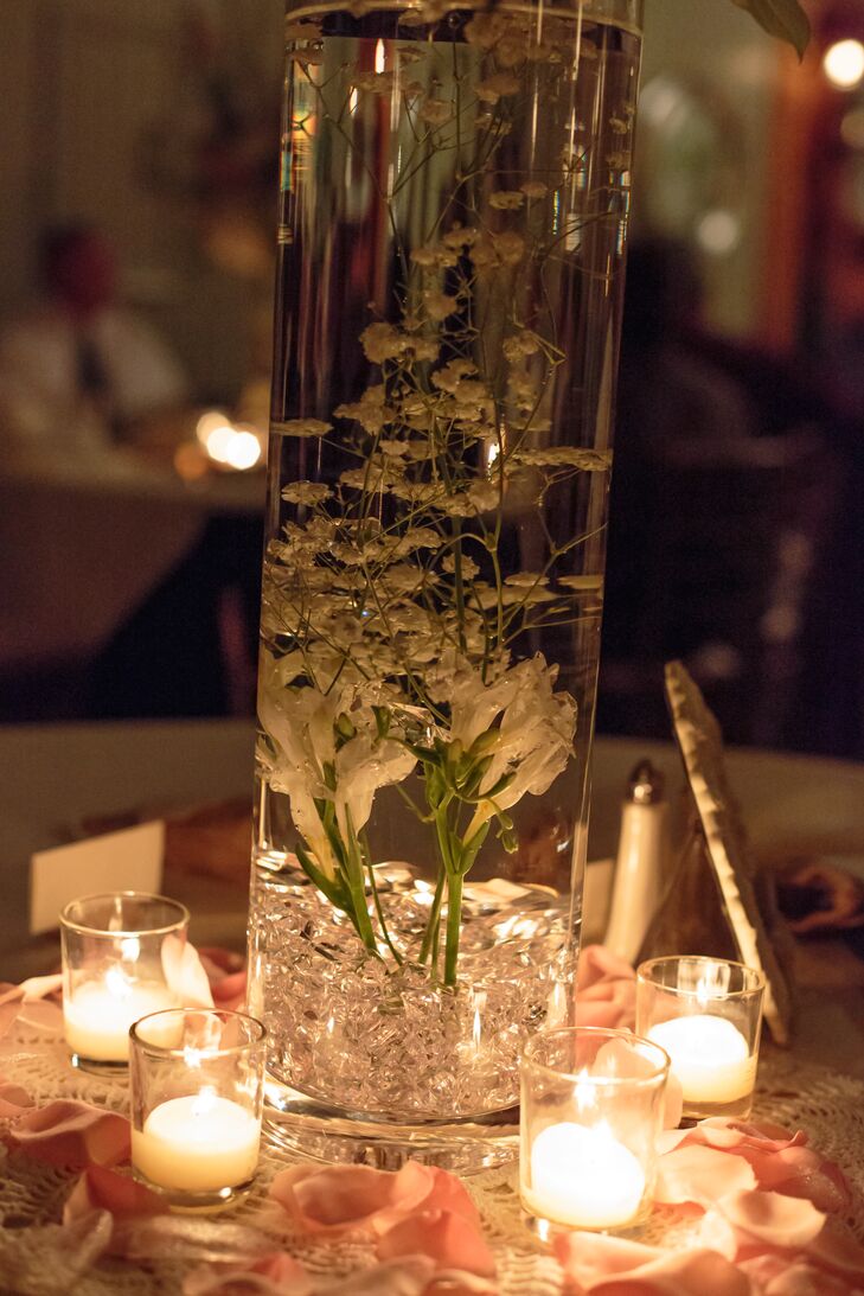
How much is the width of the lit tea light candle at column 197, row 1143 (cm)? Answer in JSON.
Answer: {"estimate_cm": 4.2}
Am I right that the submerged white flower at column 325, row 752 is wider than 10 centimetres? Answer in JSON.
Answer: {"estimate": false}
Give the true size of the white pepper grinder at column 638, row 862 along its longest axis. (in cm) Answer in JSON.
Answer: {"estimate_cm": 8.3}
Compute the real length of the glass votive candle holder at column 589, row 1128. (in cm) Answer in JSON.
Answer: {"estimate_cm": 6.5}
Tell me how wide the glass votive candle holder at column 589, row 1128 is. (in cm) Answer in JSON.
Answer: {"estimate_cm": 4.4}
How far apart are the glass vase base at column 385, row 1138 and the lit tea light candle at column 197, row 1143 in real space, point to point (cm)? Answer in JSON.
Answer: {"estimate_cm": 7.6}
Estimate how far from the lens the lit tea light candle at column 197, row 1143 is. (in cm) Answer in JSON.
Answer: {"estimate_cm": 79.5}
